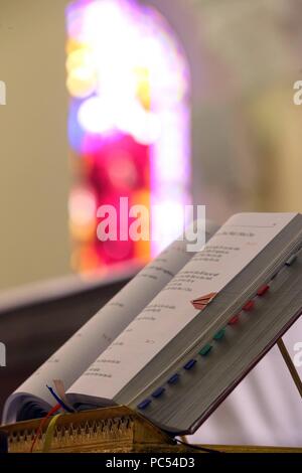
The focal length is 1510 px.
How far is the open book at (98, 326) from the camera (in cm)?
165.7
